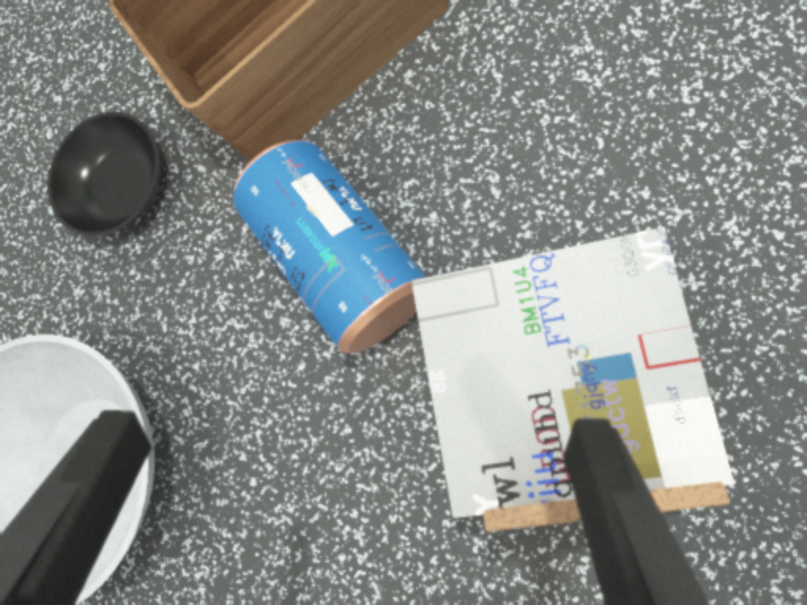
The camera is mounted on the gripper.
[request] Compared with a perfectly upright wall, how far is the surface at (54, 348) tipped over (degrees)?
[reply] 30°.
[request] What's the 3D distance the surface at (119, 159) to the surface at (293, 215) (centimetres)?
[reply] 20.2 centimeters.
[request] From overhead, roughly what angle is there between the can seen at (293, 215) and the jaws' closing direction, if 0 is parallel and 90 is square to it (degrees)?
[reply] 51°.
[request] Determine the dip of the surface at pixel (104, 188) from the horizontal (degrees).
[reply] 0°.
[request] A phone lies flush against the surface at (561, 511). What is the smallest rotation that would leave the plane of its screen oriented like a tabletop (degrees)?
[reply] 15°.
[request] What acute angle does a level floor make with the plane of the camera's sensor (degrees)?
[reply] 15°.
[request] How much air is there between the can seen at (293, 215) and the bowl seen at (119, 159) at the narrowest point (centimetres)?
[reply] 7.9 centimeters.
